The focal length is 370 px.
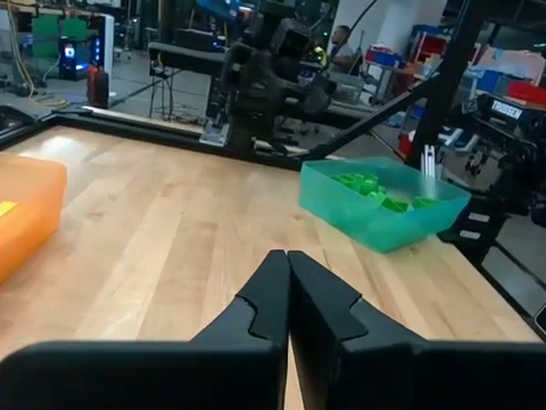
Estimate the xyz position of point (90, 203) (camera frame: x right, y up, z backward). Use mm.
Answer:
(-228, 2, -445)

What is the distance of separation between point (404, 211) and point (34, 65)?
170.79 inches

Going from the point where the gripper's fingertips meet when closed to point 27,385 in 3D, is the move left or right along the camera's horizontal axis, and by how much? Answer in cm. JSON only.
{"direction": "left", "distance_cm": 2.7}

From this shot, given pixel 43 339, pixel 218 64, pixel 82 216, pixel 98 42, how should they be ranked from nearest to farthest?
pixel 43 339, pixel 82 216, pixel 218 64, pixel 98 42

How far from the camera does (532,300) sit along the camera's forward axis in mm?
2321

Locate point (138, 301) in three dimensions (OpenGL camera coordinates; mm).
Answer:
(-118, -84, -314)

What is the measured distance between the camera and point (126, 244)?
387 millimetres

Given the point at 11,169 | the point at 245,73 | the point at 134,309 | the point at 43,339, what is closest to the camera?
the point at 43,339

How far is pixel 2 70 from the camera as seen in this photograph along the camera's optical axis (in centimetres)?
343.5

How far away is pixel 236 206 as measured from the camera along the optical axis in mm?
528

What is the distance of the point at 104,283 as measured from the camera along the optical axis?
0.325m

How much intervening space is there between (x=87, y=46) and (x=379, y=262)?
4713mm

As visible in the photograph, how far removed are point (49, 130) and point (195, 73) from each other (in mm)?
617

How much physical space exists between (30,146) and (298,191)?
0.439 metres

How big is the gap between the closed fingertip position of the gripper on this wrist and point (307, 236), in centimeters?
39.1

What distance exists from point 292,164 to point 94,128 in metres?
0.386

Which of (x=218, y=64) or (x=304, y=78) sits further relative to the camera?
(x=218, y=64)

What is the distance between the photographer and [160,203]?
48.7 centimetres

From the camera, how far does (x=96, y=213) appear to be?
0.426 m

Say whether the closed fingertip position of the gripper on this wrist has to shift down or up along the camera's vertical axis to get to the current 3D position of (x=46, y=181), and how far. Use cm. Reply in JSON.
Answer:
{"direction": "up", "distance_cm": 4.5}

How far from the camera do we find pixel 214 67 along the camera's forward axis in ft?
3.728

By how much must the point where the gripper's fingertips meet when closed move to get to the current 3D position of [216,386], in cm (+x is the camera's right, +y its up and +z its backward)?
(-0.9, 0.3, 7.5)

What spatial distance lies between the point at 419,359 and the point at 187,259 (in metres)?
0.370

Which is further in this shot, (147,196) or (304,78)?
(304,78)

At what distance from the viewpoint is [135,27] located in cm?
443.3

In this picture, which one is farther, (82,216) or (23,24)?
(23,24)

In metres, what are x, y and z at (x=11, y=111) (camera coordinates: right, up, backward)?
(-0.435, 0.156, -0.586)
